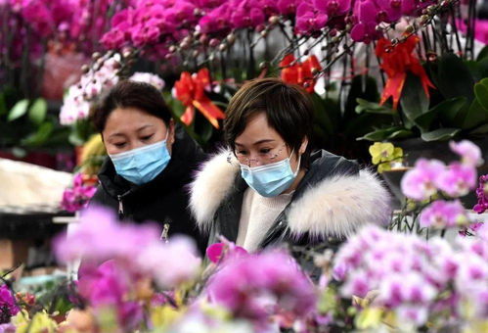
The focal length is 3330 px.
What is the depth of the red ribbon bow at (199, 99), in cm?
788.4
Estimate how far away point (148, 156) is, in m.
7.255
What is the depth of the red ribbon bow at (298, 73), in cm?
755.7
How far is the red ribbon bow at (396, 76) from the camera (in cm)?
735.8
